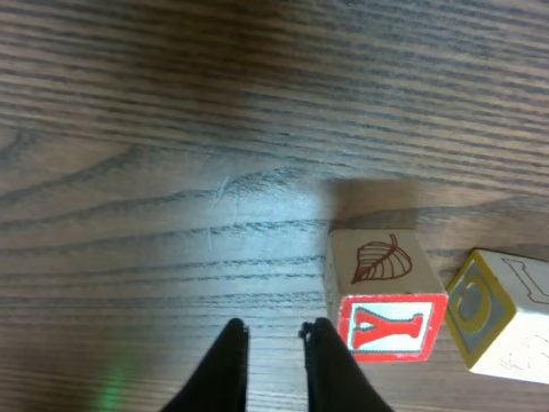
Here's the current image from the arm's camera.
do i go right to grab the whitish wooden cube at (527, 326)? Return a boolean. True
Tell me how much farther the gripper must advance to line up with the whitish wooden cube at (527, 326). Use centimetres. 1.0 cm in the pointing direction.
